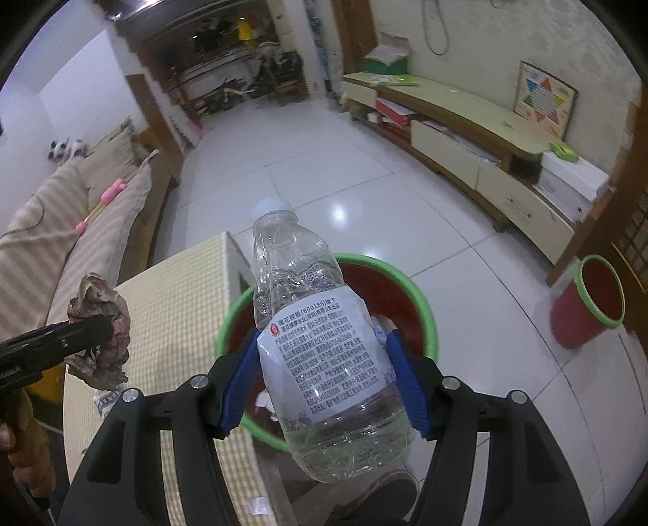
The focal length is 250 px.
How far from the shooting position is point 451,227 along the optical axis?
901 millimetres

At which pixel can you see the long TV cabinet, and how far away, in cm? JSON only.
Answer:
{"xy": [466, 117], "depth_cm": 70.4}

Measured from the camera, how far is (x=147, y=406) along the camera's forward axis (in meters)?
0.059

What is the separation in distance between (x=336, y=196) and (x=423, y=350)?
1.017 meters

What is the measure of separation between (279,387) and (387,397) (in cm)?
4.7

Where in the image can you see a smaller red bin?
[587,304]

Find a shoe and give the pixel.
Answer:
(385, 494)

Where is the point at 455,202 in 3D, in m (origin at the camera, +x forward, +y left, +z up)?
(0.977, -0.590, 0.316)

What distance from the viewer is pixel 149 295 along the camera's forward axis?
387 millimetres

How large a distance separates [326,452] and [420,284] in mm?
765

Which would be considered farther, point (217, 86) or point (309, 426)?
point (217, 86)

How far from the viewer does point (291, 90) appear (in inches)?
91.58

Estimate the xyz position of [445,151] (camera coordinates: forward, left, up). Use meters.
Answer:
(0.933, -0.549, 0.551)

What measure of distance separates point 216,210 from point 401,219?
1001 mm

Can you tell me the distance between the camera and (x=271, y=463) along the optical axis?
226 mm

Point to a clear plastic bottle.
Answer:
(312,324)

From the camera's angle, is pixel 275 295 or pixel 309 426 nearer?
pixel 309 426

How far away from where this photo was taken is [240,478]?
0.193 m

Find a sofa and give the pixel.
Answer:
[53,227]

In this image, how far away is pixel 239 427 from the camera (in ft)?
0.762

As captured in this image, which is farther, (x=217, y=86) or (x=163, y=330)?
(x=217, y=86)

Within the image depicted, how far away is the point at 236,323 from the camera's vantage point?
289mm
